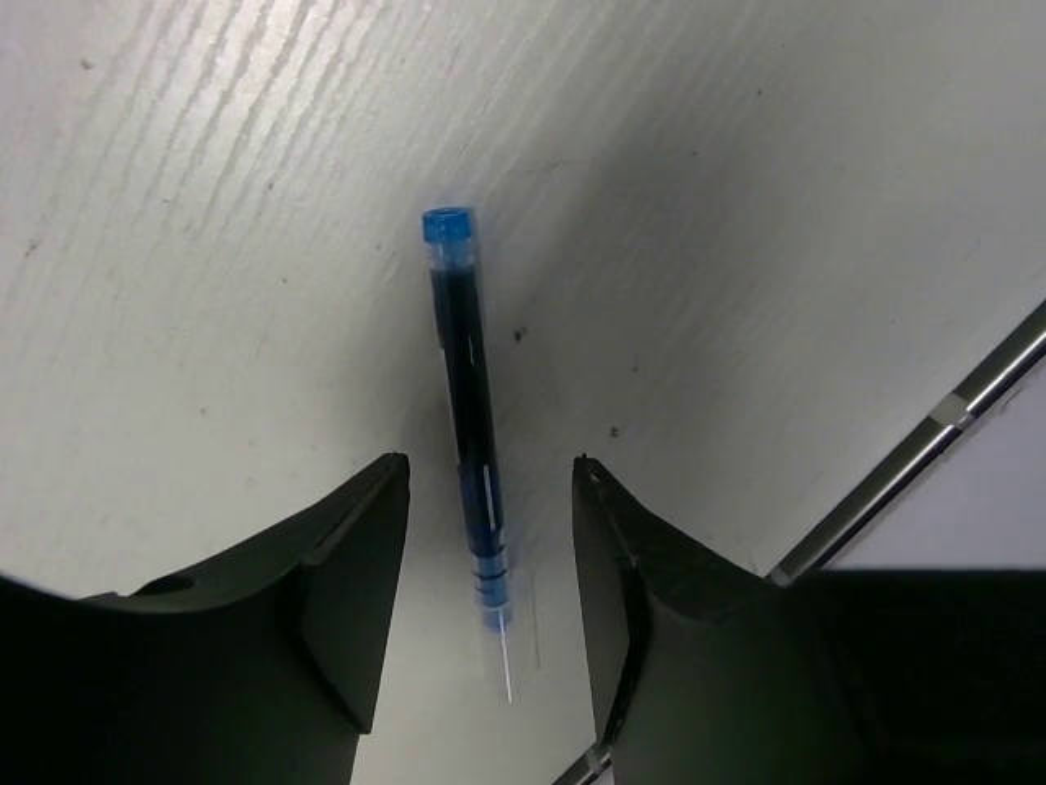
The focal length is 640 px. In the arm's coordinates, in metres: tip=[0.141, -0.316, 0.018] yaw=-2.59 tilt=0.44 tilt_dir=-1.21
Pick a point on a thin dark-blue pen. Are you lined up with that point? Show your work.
Thin dark-blue pen: pixel (471, 426)
Going straight down, the gripper lands at: (486, 461)
Gap right in the image ≈ -0.003 m
Gap up in the image ≈ 0.010 m
Image right, in the arm's axes = (cos(yaw), sin(yaw)) = (cos(-2.59), sin(-2.59)) = (-0.852, -0.524)
Image up, in the arm's axes = (-sin(yaw), cos(yaw)) = (0.524, -0.852)
Move = gap right · image right + gap up · image up = -0.003 · (-0.852, -0.524) + 0.010 · (0.524, -0.852) = (0.008, -0.007) m
Target = tip + move = (0.141, -0.316) + (0.008, -0.007) = (0.149, -0.323) m
Distance to move = √(0.008² + (-0.007)²) = 0.011 m
Lined up (within 0.02 m)? 0.011 < 0.02, so yes
